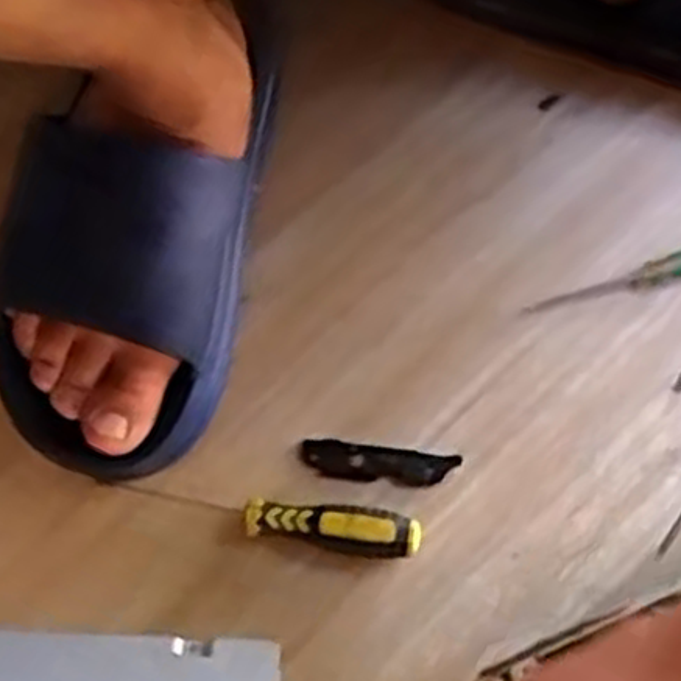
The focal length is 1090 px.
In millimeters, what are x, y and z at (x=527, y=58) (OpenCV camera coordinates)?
(103, -156, 612)

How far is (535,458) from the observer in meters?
0.532

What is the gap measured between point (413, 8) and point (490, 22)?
0.043 metres

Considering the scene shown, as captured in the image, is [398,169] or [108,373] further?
[398,169]

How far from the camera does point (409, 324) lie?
0.556m

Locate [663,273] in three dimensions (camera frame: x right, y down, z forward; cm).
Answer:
(16.4, -3.4, 56.5)

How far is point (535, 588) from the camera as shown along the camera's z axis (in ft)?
1.674

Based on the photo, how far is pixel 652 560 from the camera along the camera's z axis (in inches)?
20.48

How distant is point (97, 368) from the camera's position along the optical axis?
1.691ft

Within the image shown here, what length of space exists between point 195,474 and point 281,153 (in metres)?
0.179

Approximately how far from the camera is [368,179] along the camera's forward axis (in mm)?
588

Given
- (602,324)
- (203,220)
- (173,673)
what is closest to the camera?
(173,673)

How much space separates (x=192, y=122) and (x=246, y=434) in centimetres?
15.2

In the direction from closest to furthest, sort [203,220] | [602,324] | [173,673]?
[173,673] < [203,220] < [602,324]

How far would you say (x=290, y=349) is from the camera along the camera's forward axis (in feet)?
1.803

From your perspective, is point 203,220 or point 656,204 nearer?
point 203,220

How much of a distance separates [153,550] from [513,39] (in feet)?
1.117

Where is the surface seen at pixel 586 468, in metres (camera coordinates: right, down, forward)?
(0.118, 0.062, 0.528)

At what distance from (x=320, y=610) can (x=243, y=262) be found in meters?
0.179

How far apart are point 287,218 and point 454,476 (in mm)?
160

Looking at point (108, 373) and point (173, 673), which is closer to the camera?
point (173, 673)

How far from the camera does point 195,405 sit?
1.714ft

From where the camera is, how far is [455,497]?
1.732 feet
